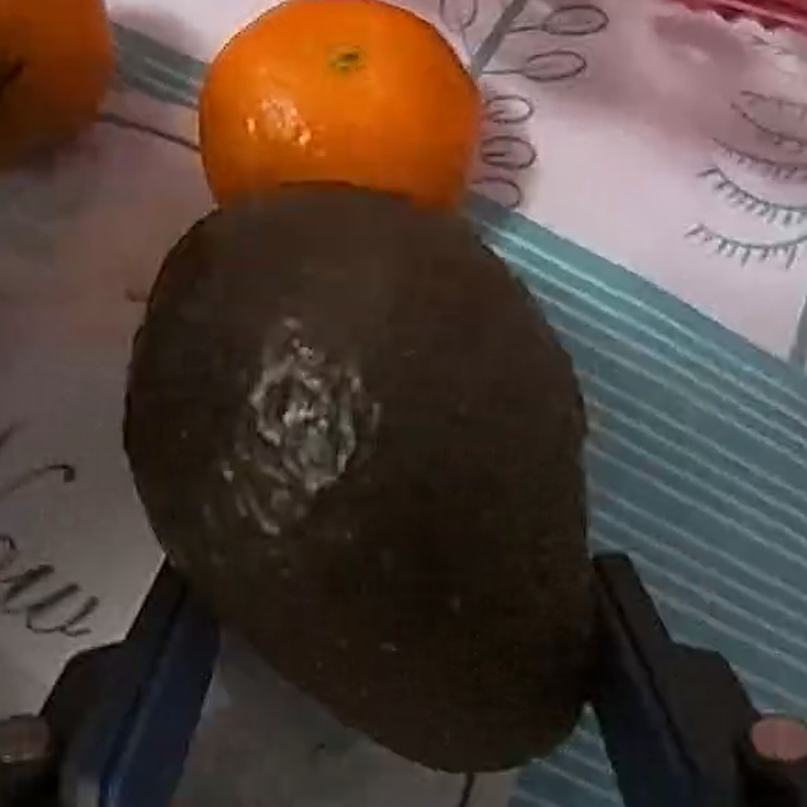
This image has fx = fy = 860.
Width across the avocado, please.
A) 0.014 m
B) 0.026 m
C) 0.099 m
D) 0.051 m
Answer: D
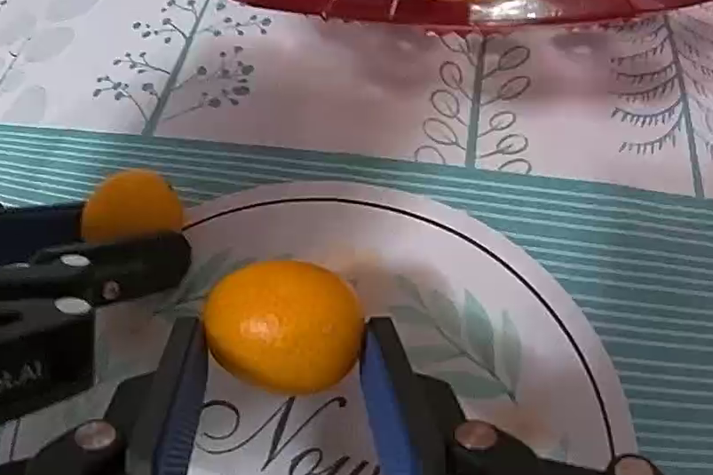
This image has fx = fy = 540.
Width across the small orange, please.
A) 0.036 m
B) 0.024 m
Answer: A
